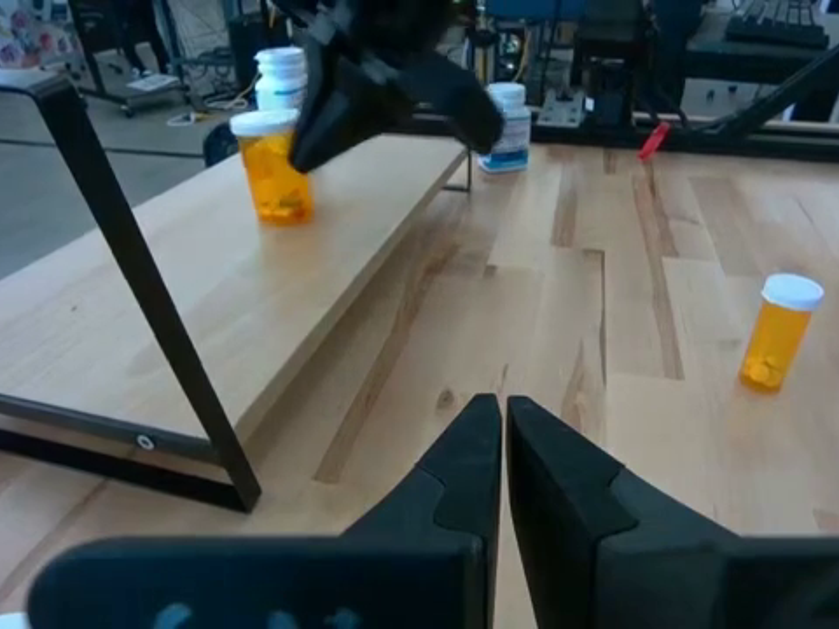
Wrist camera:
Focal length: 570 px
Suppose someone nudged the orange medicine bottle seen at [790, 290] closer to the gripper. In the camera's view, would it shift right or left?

Left

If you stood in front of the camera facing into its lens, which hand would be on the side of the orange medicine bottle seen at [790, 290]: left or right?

Left

